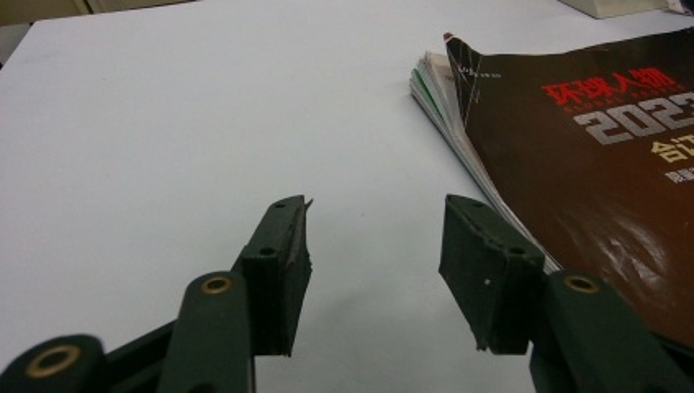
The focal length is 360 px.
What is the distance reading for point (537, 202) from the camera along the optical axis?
0.147 meters

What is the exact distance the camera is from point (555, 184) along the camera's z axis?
0.154 metres

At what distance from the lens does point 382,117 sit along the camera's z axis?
7.86 inches

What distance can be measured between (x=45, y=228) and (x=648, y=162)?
27.0cm

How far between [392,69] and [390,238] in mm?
136

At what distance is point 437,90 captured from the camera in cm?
18.6

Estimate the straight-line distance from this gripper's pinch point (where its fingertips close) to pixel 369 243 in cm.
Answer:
3.1

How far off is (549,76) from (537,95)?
0.91 inches

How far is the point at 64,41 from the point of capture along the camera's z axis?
0.280 m

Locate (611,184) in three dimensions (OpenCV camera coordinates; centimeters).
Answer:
(11.5, -0.6, 15.3)

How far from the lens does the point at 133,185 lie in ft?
0.553

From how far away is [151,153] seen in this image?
0.184m

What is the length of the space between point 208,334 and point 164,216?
114 mm

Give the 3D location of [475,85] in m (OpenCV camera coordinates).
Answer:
(0.067, -0.058, 0.185)

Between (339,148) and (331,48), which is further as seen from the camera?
(331,48)

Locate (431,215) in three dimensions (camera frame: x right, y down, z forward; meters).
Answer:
(0.036, 0.008, 0.151)

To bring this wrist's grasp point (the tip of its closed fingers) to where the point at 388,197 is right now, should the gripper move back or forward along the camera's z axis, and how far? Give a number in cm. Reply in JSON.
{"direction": "forward", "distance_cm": 4.5}

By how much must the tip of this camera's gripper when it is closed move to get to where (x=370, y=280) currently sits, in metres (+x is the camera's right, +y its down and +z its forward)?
(-0.001, 0.023, 0.018)

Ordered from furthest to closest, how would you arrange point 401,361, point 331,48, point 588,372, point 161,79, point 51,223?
point 331,48 > point 161,79 > point 51,223 > point 401,361 > point 588,372

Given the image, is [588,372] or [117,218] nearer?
[588,372]

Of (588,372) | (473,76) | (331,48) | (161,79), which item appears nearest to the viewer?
(588,372)

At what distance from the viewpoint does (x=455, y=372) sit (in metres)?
0.109

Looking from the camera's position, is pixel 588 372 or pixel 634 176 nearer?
pixel 588 372

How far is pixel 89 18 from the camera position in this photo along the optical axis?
0.312 m

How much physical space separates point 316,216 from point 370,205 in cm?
2.4

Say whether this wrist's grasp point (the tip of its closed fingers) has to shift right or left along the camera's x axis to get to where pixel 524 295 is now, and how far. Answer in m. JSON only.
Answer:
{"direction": "right", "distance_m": 0.026}

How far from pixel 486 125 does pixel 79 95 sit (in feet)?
0.813
